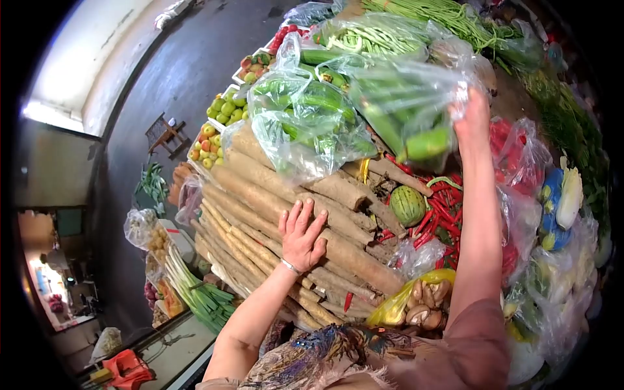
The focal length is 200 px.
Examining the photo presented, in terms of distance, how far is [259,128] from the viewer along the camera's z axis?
0.34m

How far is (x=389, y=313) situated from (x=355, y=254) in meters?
0.17

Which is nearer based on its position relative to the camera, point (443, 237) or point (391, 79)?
point (391, 79)

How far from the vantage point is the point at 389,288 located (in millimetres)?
377

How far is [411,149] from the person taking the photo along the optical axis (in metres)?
0.34

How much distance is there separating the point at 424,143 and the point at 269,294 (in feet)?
1.37

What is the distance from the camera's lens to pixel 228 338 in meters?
0.25

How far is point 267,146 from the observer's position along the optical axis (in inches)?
12.96

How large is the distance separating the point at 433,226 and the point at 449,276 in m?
0.13

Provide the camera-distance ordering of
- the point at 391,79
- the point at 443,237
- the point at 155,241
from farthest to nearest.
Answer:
the point at 155,241 > the point at 443,237 > the point at 391,79

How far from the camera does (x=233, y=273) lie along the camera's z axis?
1.677 ft

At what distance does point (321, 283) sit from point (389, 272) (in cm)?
16.5

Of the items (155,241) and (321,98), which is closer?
(321,98)

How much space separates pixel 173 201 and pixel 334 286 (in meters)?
1.18

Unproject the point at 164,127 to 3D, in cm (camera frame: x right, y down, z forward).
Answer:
(-125.6, -54.9, 117.9)

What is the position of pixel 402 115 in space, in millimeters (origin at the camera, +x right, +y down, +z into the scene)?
(165, -160, 352)

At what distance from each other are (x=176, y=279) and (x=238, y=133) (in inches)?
45.27

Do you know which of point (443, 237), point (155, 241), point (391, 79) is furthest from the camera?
point (155, 241)

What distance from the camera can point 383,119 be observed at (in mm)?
380

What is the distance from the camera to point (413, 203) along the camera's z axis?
405 mm

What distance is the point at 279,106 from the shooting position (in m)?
0.40

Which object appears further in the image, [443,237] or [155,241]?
[155,241]

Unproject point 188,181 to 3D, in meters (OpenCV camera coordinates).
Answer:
(-0.749, -0.082, 0.964)
